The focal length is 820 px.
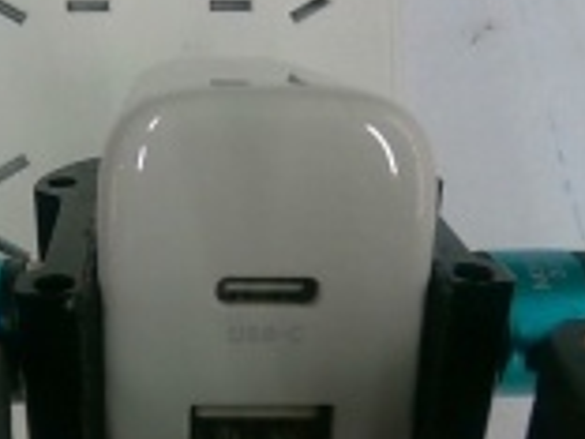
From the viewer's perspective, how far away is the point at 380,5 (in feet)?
0.50

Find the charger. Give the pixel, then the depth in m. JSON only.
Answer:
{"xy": [256, 335], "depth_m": 0.091}

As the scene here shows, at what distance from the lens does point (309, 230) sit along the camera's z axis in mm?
91

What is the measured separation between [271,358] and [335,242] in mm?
15

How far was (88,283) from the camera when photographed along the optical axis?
0.09m

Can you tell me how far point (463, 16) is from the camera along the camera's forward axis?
0.616ft

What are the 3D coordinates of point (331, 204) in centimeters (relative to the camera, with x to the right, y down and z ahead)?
(0.4, -0.2, 9.0)

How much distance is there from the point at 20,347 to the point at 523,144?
0.13 metres

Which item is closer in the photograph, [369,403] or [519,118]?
[369,403]

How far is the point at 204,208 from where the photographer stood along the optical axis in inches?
3.49

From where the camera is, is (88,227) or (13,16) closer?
(88,227)

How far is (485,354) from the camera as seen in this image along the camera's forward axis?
94 millimetres

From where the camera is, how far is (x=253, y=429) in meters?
0.09

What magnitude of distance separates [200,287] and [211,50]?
6.7 centimetres

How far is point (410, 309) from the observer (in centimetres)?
9.4

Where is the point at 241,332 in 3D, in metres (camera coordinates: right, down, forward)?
(-0.006, 0.013, 0.091)

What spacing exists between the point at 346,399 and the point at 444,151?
10.0 cm

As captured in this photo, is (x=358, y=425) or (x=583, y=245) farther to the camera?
(x=583, y=245)
